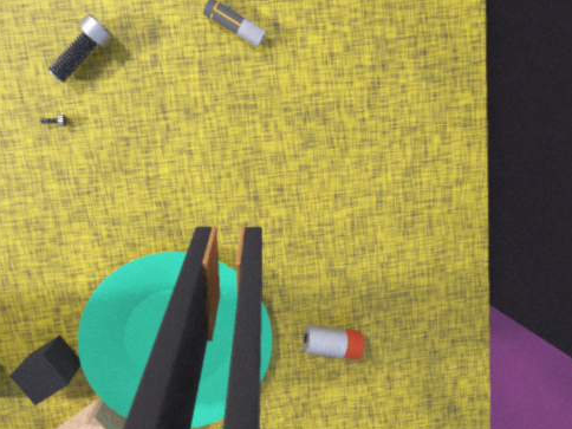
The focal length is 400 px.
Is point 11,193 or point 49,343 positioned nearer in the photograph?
point 11,193

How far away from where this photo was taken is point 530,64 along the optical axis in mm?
595

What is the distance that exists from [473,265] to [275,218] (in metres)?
0.194

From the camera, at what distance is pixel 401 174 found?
0.365 m

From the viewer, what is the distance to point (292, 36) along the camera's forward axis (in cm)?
32.9

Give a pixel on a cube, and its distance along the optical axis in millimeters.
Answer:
(46, 370), 320 millimeters

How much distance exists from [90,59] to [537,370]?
1.377 metres

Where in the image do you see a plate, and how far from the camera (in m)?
(134, 326), 0.353 m

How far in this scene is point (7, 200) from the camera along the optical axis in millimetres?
321

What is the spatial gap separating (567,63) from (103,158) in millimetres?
573

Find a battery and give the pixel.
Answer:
(234,21)

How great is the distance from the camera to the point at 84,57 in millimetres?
296

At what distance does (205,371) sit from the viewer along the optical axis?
37.1cm

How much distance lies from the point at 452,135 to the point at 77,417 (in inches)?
16.66

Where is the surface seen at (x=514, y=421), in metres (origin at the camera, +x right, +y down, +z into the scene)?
(0.665, 0.604, 1.232)

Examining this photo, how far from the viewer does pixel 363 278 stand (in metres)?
0.379

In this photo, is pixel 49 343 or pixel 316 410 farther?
pixel 316 410

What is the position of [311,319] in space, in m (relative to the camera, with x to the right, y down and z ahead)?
(0.023, 0.099, 0.380)

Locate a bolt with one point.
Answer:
(80, 47)

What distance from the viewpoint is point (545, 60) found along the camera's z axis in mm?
568

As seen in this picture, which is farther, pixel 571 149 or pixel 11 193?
pixel 571 149
